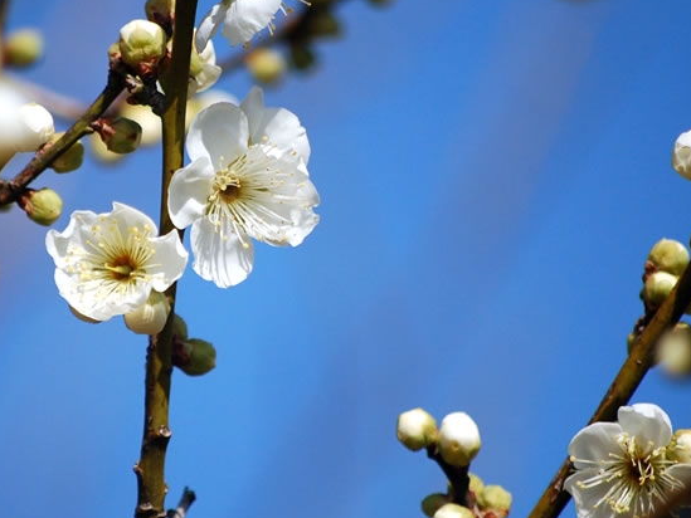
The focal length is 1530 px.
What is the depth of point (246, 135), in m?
0.197
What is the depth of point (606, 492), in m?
0.194
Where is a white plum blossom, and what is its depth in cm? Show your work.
Pixel: (243, 187)
Edges: (220, 287), (261, 92)
Size in pixels = sqrt((261 - 220)^2 + (287 - 92)^2) = 199 px
Actual size: about 2.6 cm
Distance = focal length * actual size / size in pixels = 1530 * 2.6 / 199 = 20.0 cm
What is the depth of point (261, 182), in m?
0.205
